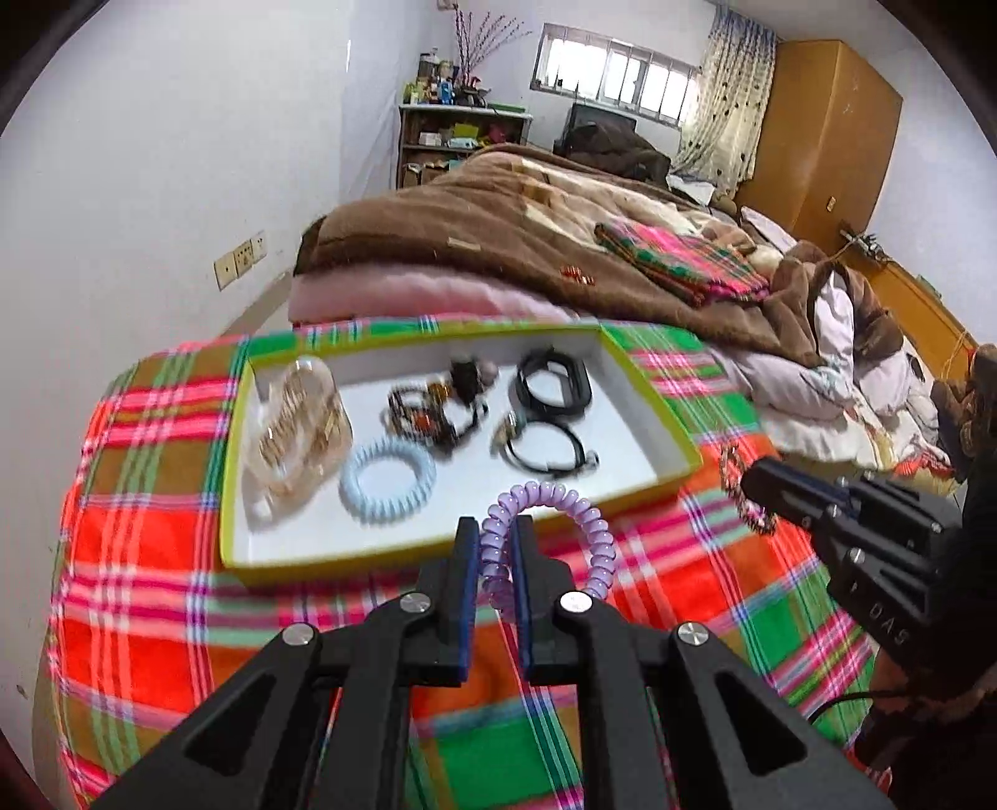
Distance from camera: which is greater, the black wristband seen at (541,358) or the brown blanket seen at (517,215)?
the brown blanket
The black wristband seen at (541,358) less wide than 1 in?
no
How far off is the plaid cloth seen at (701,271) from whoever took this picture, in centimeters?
57.3 cm
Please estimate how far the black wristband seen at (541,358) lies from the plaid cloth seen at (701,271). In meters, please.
0.496 m
